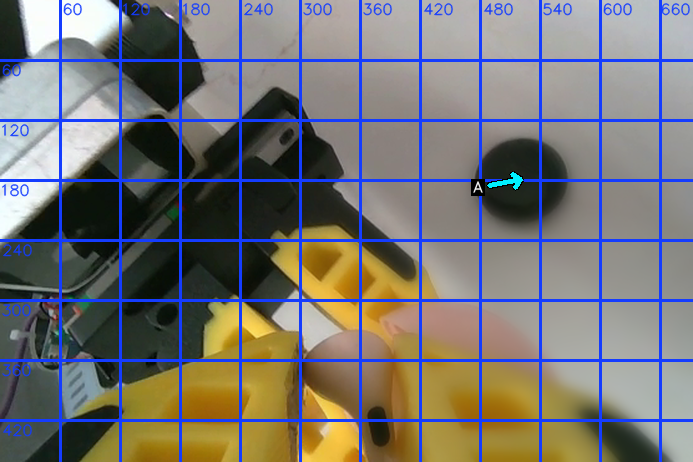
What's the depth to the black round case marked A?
26.7 cm
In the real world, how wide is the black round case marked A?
4.8 cm
